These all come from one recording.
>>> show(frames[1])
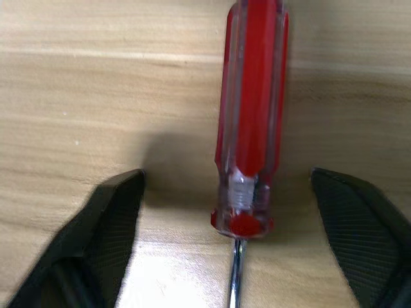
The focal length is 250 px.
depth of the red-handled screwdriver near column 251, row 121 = 0.086 m.
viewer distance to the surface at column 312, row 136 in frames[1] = 0.101 m.
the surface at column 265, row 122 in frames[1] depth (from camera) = 0.087 m.
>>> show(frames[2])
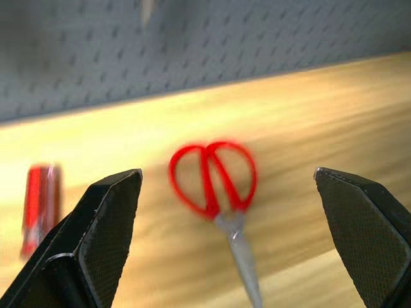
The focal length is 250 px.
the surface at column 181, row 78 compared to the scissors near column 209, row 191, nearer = The scissors near column 209, row 191.
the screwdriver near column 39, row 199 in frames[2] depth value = 0.231 m.
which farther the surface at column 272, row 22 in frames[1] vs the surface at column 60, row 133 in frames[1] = The surface at column 60, row 133 in frames[1].
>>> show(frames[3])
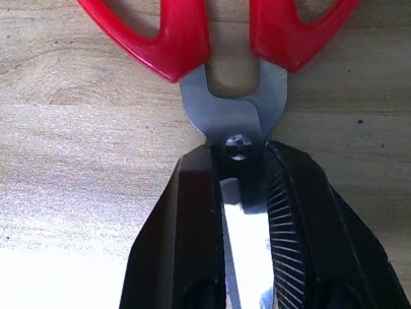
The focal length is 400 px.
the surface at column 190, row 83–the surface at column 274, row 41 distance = 0.023 m.
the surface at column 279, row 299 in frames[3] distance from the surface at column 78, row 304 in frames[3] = 0.059 m.
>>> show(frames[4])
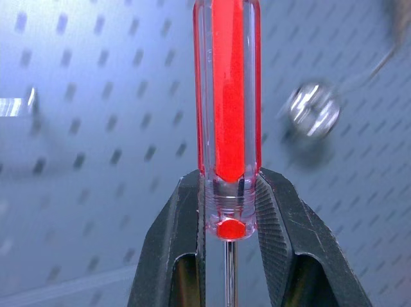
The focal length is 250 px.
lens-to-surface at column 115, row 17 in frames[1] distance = 0.108 m.
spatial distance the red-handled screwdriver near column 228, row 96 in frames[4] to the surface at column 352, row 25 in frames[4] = 0.257 m.
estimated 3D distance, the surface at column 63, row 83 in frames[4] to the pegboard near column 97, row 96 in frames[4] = 0.024 m.
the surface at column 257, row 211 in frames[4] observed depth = 0.093 m.
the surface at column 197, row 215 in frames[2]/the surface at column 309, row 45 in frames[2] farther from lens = The surface at column 309, row 45 in frames[2].
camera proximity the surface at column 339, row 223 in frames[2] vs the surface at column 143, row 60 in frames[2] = The surface at column 339, row 223 in frames[2].
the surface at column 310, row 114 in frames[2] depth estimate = 0.320 m.
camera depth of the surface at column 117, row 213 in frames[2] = 0.078 m.
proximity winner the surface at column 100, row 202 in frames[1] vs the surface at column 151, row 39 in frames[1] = The surface at column 100, row 202 in frames[1].
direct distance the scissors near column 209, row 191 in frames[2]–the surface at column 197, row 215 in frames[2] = 0.027 m.
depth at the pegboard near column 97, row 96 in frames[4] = 0.189 m.
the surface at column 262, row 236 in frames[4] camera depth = 0.084 m.
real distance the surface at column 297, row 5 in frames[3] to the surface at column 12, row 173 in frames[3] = 0.088 m.
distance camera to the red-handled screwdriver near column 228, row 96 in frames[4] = 0.087 m.
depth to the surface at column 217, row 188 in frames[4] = 0.095 m.
